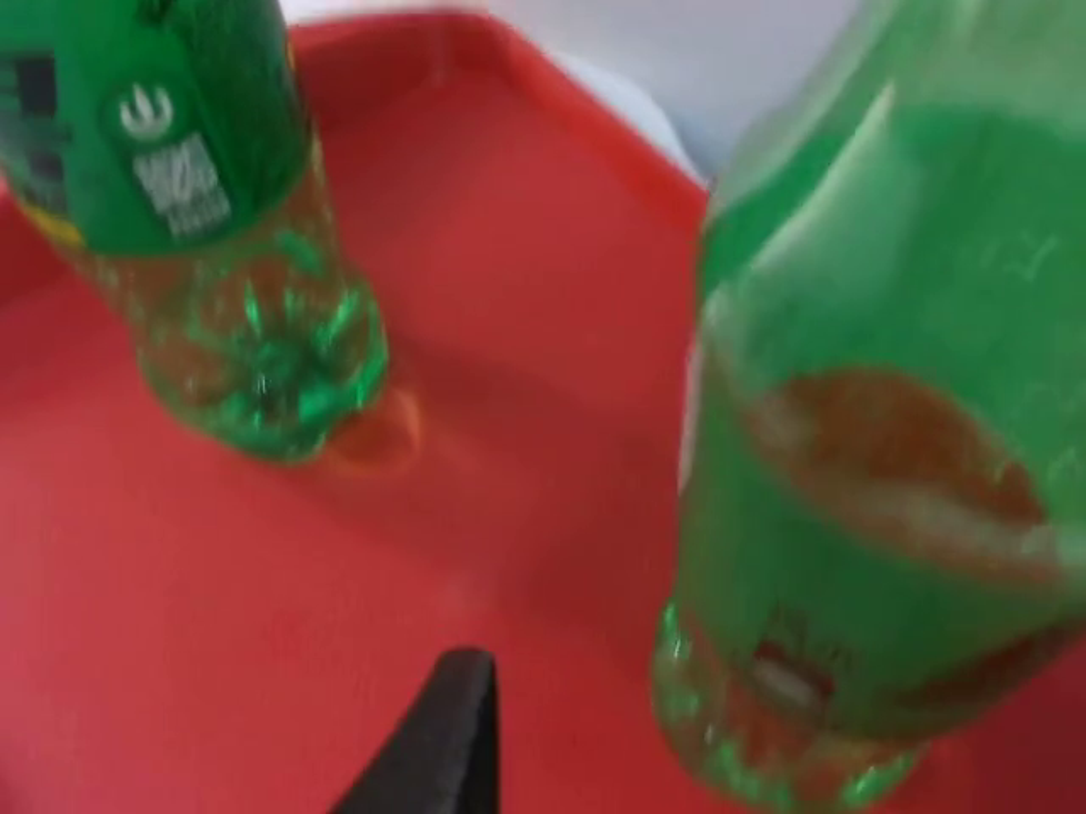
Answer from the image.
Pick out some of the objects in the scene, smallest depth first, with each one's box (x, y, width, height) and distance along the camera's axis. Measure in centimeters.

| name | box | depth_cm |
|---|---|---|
| green plastic bottle | [0, 0, 387, 461] | 17.5 |
| red tray | [0, 14, 1086, 800] | 25.9 |

